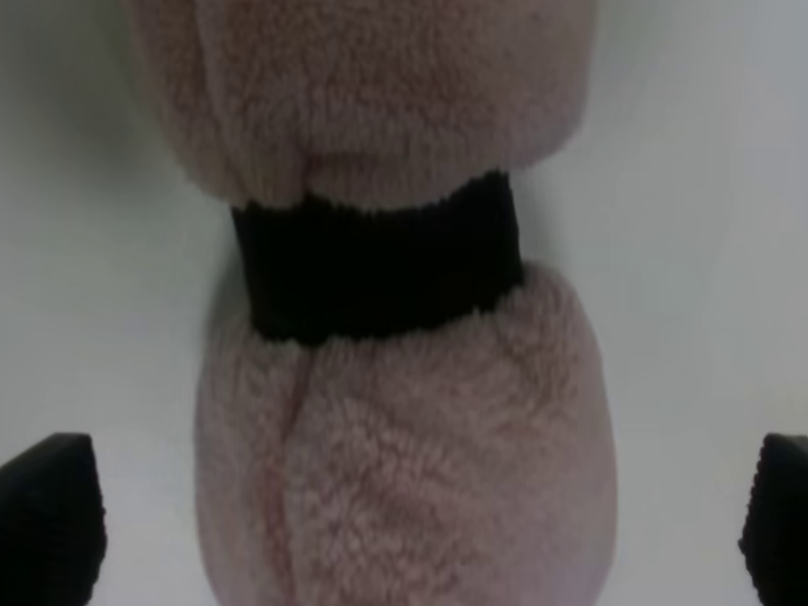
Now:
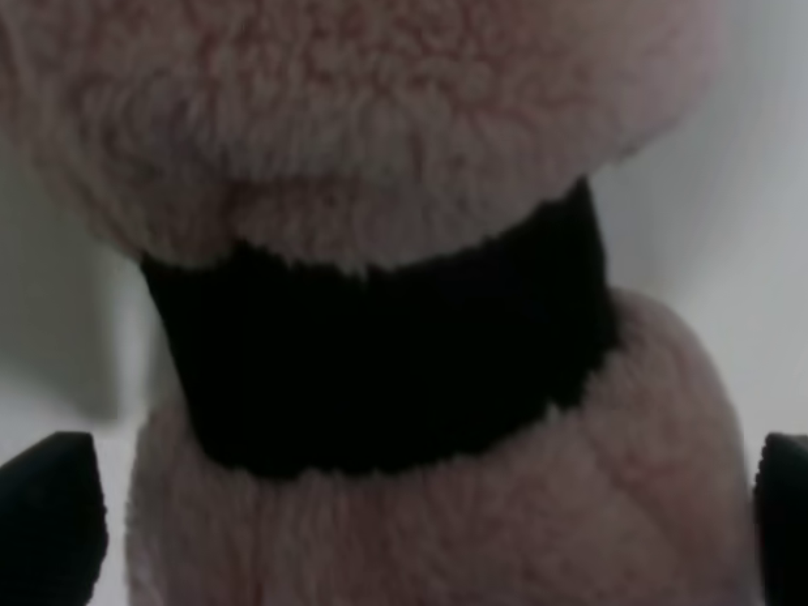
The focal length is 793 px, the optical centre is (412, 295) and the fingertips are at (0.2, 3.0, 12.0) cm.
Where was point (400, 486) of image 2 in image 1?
[385, 344]
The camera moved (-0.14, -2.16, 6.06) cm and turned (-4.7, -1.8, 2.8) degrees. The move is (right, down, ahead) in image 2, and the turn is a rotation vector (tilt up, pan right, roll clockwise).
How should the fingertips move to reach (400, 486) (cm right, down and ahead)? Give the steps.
Match in image 1: (385, 344)
Lens distortion: small
Corrected for the turn = (385, 344) rotated by (4.7, 1.8, -2.8) degrees = (411, 280)
Parallax in y = 280 - 486 = -206 px
Pixels from centre = 280 - 295 = -15 px
Depth = (focal length * move down - pixels from centre * move ahead) / parallax = (793 * (-2.16) - (-15) * 6.06) / (-206) = (-1712.88 - (-90.9)) / (-206) = -1621.98 / (-206) = 7.9 cm
Right of the camera = (x - centre x) * depth / focal length = (400 - 412) * 7.9 / 793 = -0.1 cm
Down from the camera = (y - centre y) * depth / focal length = (486 - 295) * 7.9 / 793 = 1.9 cm
Offset = (right, down, depth) - fingertips = (-0.1, 1.9, 7.9) - (0.2, 3.0, 12.0) = (-0.3, -1.1, -4.1) cm
Between the fingers? no
